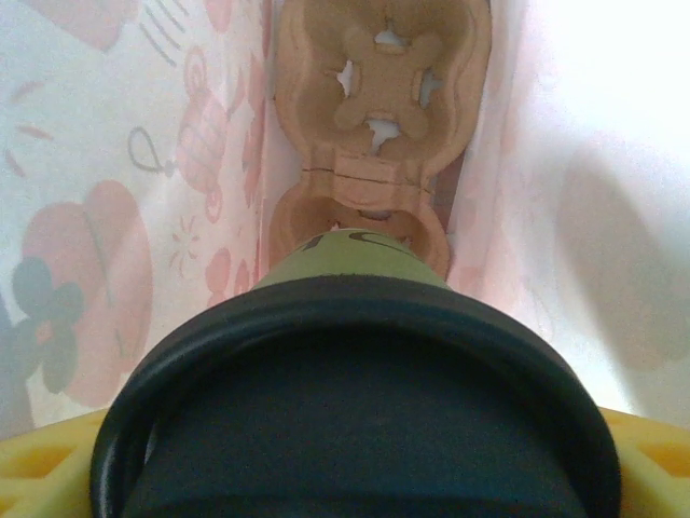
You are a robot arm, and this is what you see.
In the real scene, the takeout coffee at (356, 411) and pixel (193, 375) are separated by 0.03 m, point to point.
Going straight from pixel (556, 423) to pixel (488, 434) covers 0.02 m.
From pixel (656, 459) to pixel (86, 462) it is 0.09 m.
The distance from the camera to pixel (193, 375) comes out to 0.06 m.
Measured from the camera, pixel (556, 423) is 0.07 m away.
The takeout coffee at (356, 411) lies at roughly 0.05 m from the camera.
